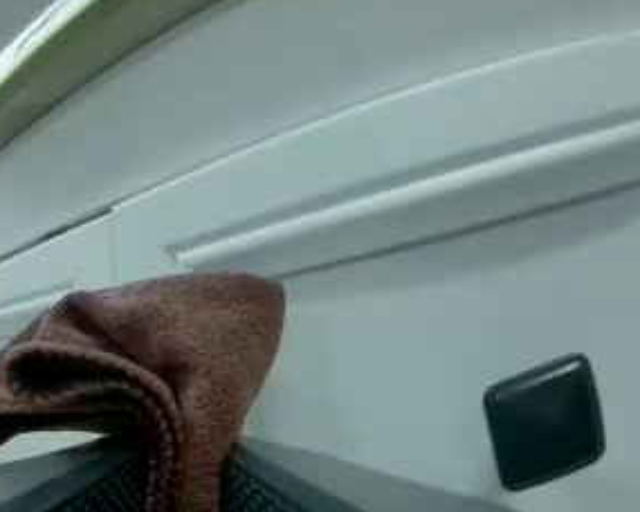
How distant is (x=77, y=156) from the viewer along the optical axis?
0.511ft

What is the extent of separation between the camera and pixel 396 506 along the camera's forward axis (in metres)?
0.07

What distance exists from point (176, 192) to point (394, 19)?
0.12m

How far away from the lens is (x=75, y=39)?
0.454ft

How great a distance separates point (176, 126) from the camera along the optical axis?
143 mm

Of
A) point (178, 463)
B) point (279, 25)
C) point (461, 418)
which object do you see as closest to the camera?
point (178, 463)

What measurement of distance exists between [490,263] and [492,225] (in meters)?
0.01

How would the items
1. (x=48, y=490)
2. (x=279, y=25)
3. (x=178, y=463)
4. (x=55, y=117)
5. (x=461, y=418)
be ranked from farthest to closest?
(x=55, y=117)
(x=279, y=25)
(x=461, y=418)
(x=178, y=463)
(x=48, y=490)

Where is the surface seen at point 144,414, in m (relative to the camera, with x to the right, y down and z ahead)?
(-0.043, 0.043, 0.075)

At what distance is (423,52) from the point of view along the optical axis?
12.6 cm

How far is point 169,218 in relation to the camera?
131 mm

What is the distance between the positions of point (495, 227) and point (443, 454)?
0.07 metres

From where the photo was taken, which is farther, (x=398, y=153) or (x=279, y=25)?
(x=279, y=25)

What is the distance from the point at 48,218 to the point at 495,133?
218 mm

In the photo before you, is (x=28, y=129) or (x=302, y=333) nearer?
(x=302, y=333)

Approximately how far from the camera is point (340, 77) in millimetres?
131

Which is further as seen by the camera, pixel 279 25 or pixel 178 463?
pixel 279 25

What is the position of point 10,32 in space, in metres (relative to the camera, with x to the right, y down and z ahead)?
(-2.136, -1.793, 1.555)

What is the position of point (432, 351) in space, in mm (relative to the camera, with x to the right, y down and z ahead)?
(37, 30, 113)

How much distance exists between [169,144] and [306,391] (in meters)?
0.12

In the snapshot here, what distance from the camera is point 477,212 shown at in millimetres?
115

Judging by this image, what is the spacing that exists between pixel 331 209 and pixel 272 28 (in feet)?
0.31

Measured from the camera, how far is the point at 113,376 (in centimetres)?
7.1
